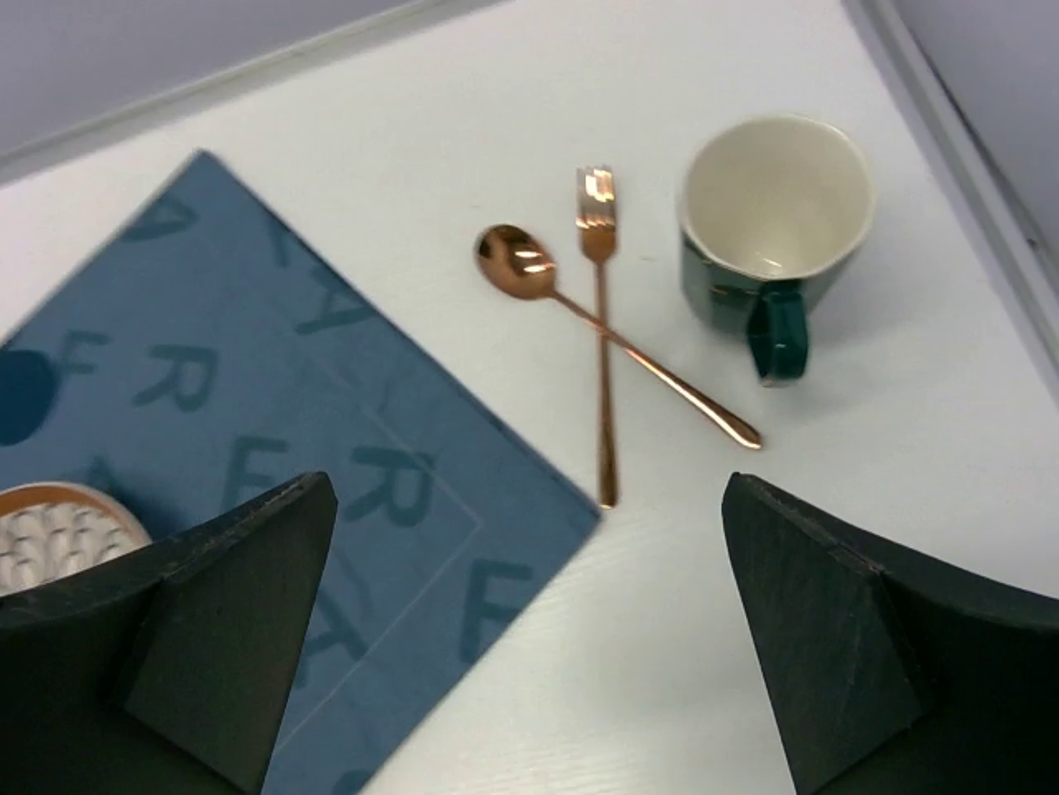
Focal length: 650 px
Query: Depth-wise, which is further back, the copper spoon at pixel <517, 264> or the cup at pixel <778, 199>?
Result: The copper spoon.
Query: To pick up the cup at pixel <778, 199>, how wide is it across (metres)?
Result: 0.074 m.
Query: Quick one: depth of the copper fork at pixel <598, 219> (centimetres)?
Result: 41.2 cm.
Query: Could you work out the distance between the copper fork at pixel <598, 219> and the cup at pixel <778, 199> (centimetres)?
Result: 14.0 cm.
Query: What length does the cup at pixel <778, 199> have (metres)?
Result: 0.109 m.
